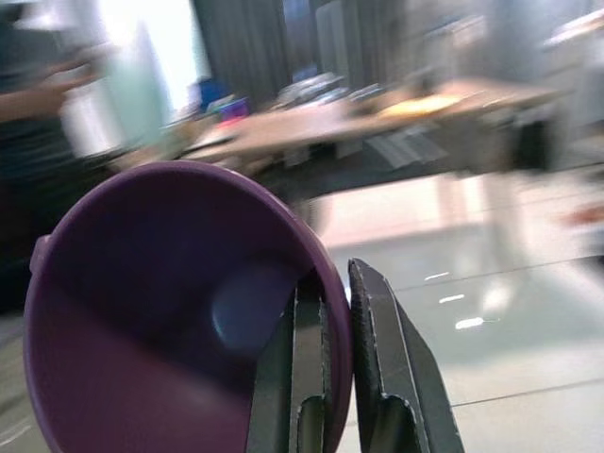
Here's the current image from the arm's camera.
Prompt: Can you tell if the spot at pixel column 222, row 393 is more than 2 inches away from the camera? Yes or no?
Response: Yes

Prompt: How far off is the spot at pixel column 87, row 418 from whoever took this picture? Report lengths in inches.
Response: 4.0 inches

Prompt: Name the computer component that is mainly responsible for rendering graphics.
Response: The GPU (graphics processing unit).

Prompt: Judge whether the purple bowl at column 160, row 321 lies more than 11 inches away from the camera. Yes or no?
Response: No

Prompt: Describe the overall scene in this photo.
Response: A gripper holds a purple bowl by its rim in the foreground, above a shiny, pale tiled floor. Behind it is a blurry indoor room with a cluttered table, curtains and bright light from a window. Part of a person seems to be visible at the left edge.

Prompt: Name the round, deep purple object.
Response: A purple bowl.

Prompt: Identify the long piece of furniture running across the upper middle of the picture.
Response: It is a long table or counter with assorted items on top.

